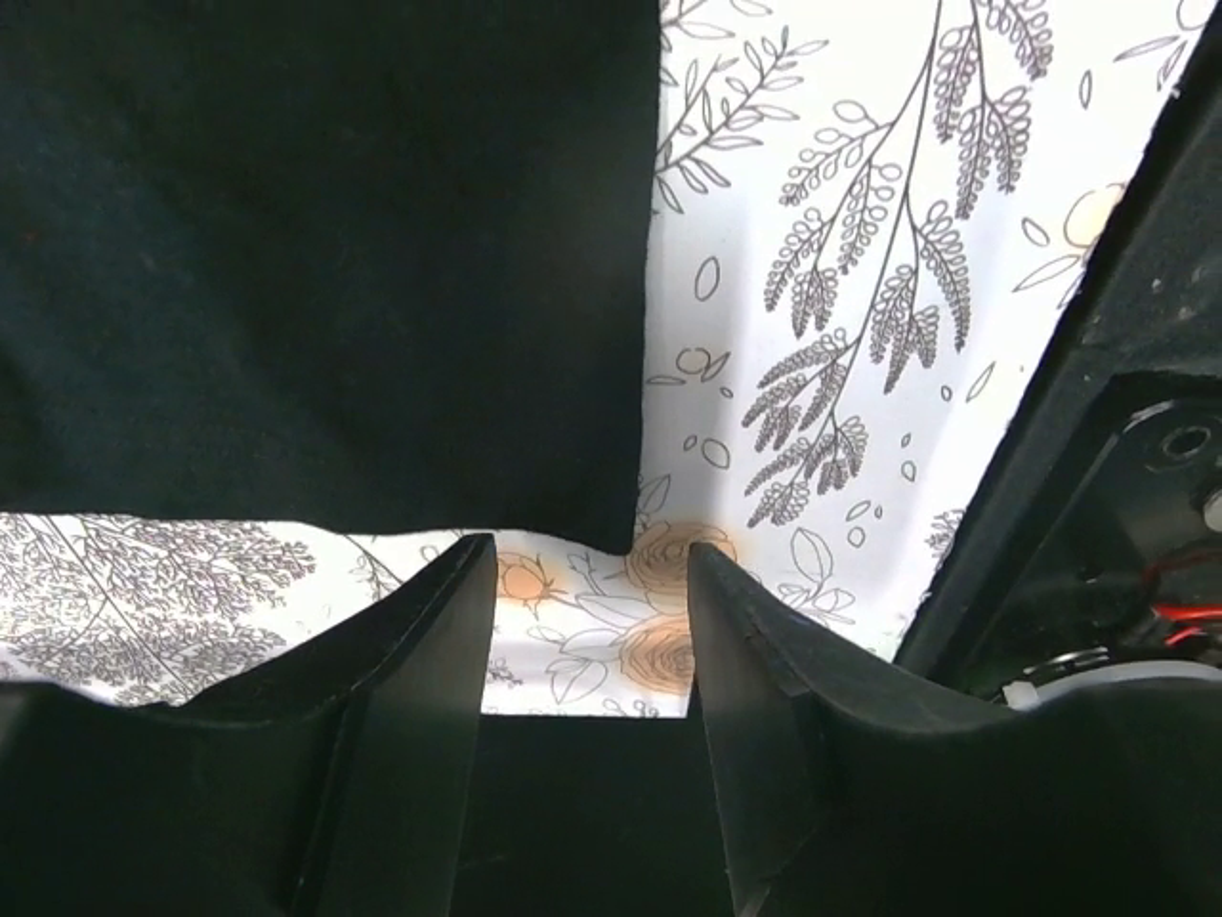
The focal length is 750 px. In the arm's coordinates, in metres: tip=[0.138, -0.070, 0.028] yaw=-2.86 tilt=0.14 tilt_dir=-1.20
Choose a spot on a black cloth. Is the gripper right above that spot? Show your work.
Black cloth: pixel (325, 239)
Going straight down, the gripper lands at: (590, 504)
Offset right in the picture ≈ -0.043 m
Offset up in the picture ≈ 0.060 m
Picture right, in the arm's axes = (cos(yaw), sin(yaw)) = (cos(-2.86), sin(-2.86)) = (-0.961, -0.278)
Picture up, in the arm's axes = (-sin(yaw), cos(yaw)) = (0.278, -0.961)
Move = offset right · picture right + offset up · picture up = -0.043 · (-0.961, -0.278) + 0.060 · (0.278, -0.961) = (0.058, -0.046) m
Goal = tip + move = (0.138, -0.070) + (0.058, -0.046) = (0.196, -0.116) m
Distance to move = √(0.058² + (-0.046)²) = 0.074 m
Lined up (within 0.02 m)? 0.074 ≥ 0.02, so no
